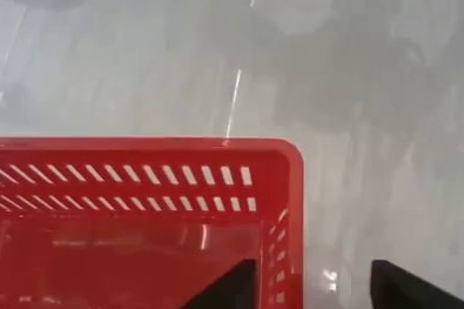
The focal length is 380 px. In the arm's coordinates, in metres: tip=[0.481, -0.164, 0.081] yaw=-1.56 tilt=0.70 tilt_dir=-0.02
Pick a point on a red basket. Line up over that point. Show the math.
Red basket: pixel (44, 219)
Spot straight below the gripper: (297, 304)
Error right in the picture ≈ -0.121 m
Error up in the picture ≈ 0.036 m
Picture right, in the arm's axes = (cos(yaw), sin(yaw)) = (cos(-1.56), sin(-1.56)) = (0.011, -1.000)
Picture up, in the arm's axes = (-sin(yaw), cos(yaw)) = (1.000, 0.011)
Move = error right × picture right + error up × picture up = -0.121 × (0.011, -1.000) + 0.036 × (1.000, 0.011) = (0.035, 0.121) m
Goal = tip + move = (0.481, -0.164) + (0.035, 0.121) = (0.516, -0.043) m
Distance to move = √(0.035² + 0.121²) = 0.126 m
Lined up already (within 0.02 m)? 0.126 ≥ 0.02, so no
